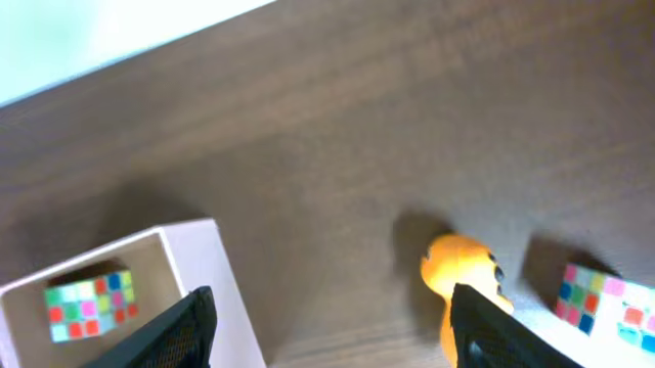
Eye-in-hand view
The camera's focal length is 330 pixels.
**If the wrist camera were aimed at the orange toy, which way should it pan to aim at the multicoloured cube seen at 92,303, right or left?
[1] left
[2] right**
[1] left

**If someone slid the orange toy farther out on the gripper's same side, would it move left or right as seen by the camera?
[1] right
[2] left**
[1] right

